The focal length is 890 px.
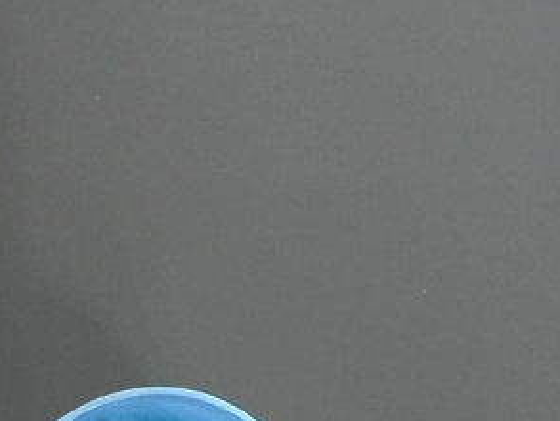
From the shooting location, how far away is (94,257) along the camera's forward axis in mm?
288

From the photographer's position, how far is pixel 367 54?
12.91 inches

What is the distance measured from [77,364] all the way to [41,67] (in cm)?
9.7

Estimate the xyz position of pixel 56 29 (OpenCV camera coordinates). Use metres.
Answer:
(-0.075, -0.060, 0.296)

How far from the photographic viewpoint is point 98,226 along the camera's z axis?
29.0 centimetres

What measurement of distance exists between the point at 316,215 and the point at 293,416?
2.70 inches

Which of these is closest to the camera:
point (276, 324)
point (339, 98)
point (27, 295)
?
point (27, 295)

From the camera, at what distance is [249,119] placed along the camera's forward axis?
1.019ft

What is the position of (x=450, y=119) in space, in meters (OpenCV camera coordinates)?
(0.064, -0.034, 0.333)

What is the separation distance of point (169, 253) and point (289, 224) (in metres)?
0.043

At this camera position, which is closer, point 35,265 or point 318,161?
point 35,265

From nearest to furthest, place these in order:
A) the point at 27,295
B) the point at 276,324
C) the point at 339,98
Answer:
the point at 27,295 → the point at 276,324 → the point at 339,98

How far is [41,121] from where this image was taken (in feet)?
0.952

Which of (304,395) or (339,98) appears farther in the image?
(339,98)

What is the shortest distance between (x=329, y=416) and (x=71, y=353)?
0.088 metres

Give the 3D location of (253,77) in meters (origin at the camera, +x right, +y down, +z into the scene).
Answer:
(-0.009, -0.047, 0.314)

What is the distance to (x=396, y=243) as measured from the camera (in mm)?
318

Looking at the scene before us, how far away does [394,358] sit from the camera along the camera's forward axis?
1.019 feet

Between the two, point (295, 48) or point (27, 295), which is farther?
point (295, 48)

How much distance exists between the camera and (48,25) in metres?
0.296

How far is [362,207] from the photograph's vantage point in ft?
1.040

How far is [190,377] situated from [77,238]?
5.8cm

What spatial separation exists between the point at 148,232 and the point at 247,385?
6.0 cm
